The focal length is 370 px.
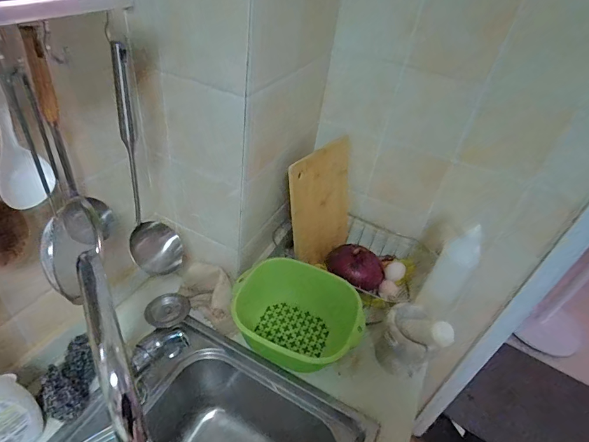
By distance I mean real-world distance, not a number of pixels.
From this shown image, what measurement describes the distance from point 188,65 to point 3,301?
0.43 metres

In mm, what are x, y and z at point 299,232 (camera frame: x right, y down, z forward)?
(9, 24, 763)

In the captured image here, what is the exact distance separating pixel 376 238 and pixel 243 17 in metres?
0.61

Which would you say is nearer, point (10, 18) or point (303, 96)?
point (10, 18)

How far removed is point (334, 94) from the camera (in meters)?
0.80

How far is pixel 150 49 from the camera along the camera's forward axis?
1.752 ft

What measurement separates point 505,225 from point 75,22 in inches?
33.05

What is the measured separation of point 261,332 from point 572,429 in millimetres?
1481

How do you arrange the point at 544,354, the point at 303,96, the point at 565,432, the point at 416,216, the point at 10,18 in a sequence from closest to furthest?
the point at 10,18, the point at 303,96, the point at 416,216, the point at 565,432, the point at 544,354

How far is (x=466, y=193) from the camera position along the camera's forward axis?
2.596 ft

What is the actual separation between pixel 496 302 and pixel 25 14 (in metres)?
1.02

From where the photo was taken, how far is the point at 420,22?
0.66m

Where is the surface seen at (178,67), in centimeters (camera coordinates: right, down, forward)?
(-16.9, -22.2, 53.4)

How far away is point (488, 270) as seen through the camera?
0.87 meters

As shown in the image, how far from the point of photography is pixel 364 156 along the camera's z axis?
850mm

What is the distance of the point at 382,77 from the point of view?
74.2cm

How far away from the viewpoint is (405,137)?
785mm

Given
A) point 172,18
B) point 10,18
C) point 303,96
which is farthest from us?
point 303,96

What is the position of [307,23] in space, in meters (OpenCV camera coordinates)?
(0.021, -0.326, 0.618)

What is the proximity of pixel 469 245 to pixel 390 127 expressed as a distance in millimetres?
290

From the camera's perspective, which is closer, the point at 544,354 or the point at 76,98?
the point at 76,98

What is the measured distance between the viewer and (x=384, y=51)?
2.341ft

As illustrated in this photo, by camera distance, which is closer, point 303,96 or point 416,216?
point 303,96
